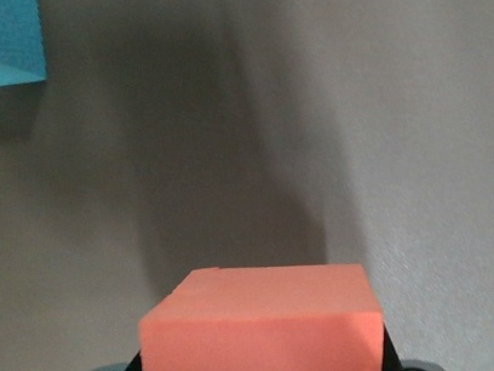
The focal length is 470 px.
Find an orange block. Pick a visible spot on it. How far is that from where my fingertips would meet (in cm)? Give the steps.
Where the fingertips would meet: at (273, 331), depth ≈ 16.4 cm
Orange block: at (262, 358), depth ≈ 11.0 cm
Ahead = object depth - fingertip depth = 11.0 - 16.4 = -5.4 cm
Right of the fingertips ≈ 0.1 cm
Down from the fingertips ≈ -1.3 cm
Distance = √(ahead² + right² + down²) = √((-5.4)² + 0.1² + (-1.3)²) = 5.6 cm
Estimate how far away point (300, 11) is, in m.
0.213
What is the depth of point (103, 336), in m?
0.205
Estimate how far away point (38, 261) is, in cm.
20.6
